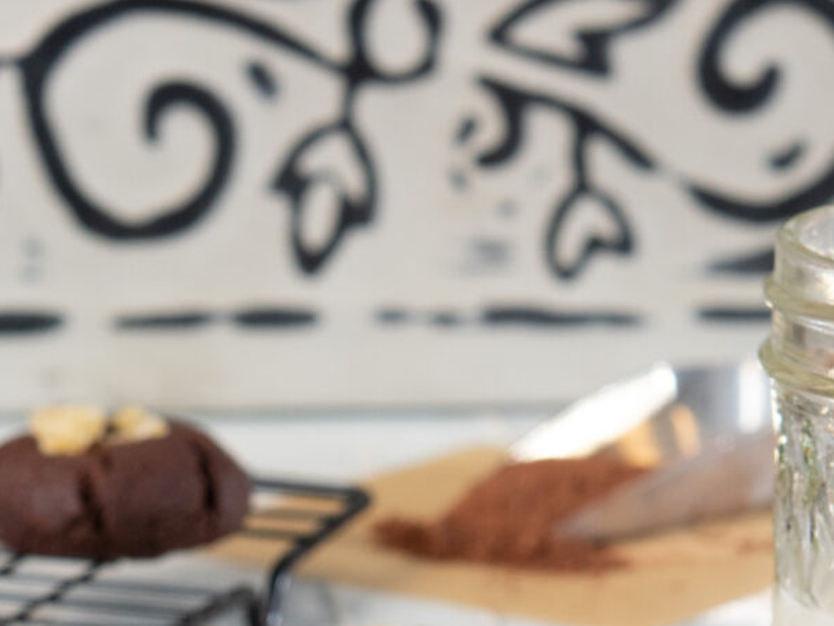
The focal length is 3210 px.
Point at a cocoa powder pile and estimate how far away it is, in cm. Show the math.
Position in the image: (518, 517)
Endpoints: (379, 541), (645, 469)
Span in pixels = sqrt((645 - 379)^2 + (541 - 469)^2) = 276 px
True span ≈ 6.0 cm
Distance = focal length * true span / span in pixels = 3210 * 6.0 / 276 = 69.8 cm
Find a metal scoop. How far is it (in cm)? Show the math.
Position in the image: (668, 442)
Endpoints: (514, 456), (771, 429)
Span in pixels = sqrt((771 - 514)^2 + (456 - 429)^2) = 258 px
True span ≈ 5.9 cm
Distance = focal length * true span / span in pixels = 3210 * 5.9 / 258 = 73.4 cm
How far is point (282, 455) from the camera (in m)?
0.77
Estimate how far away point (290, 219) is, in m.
0.80
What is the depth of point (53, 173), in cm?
78.8
